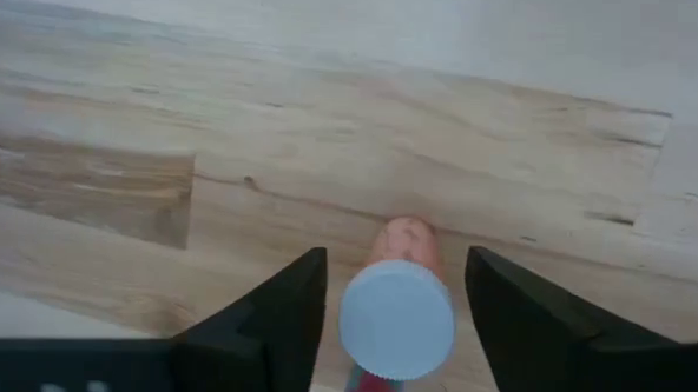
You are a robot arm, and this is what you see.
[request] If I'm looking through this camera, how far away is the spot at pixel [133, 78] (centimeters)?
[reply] 14.9 centimeters
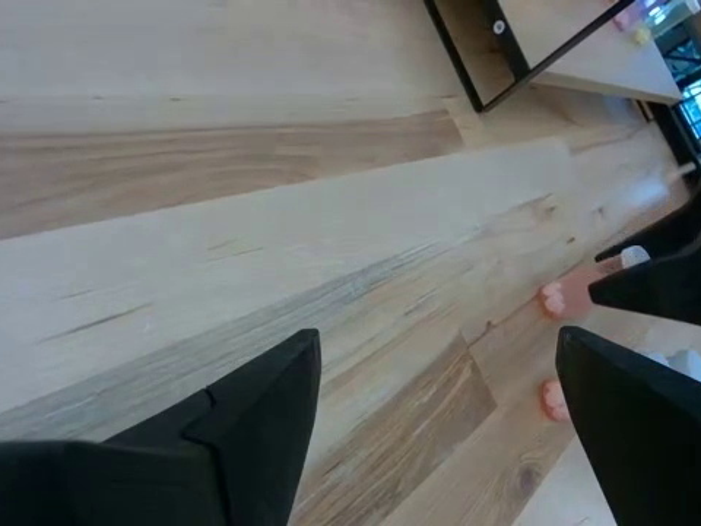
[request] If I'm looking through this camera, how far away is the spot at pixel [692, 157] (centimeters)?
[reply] 60.2 centimeters
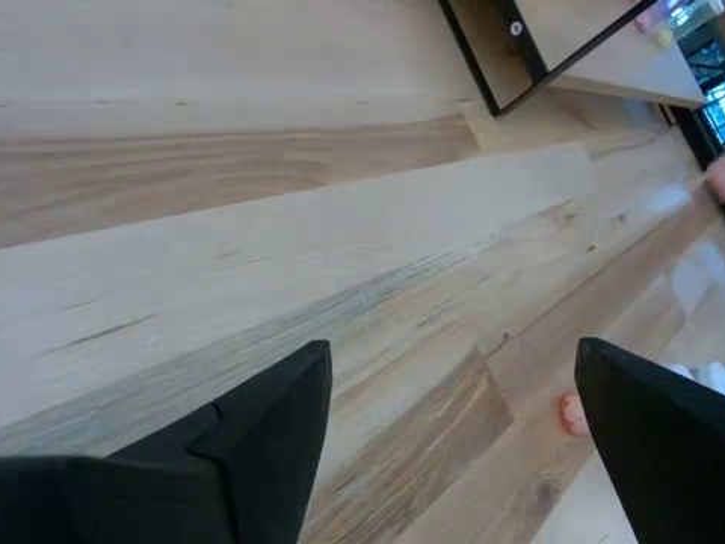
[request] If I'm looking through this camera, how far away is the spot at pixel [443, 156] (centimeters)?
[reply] 27.1 centimeters
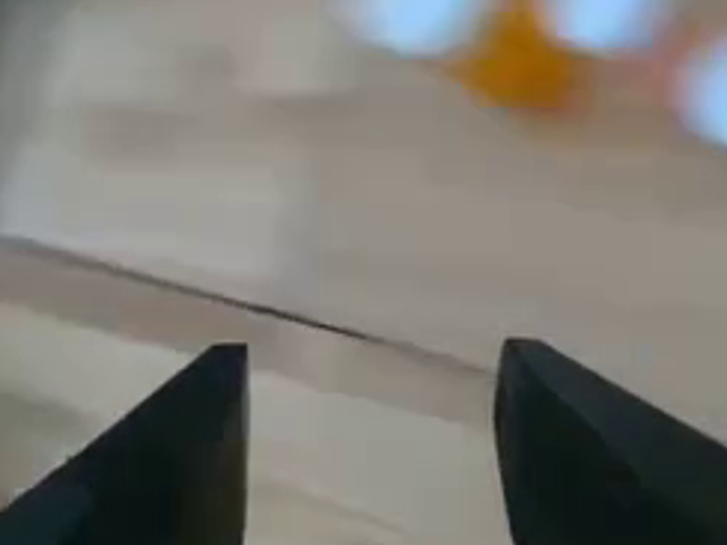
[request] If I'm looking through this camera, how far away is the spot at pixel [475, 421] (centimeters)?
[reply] 35.8 centimeters
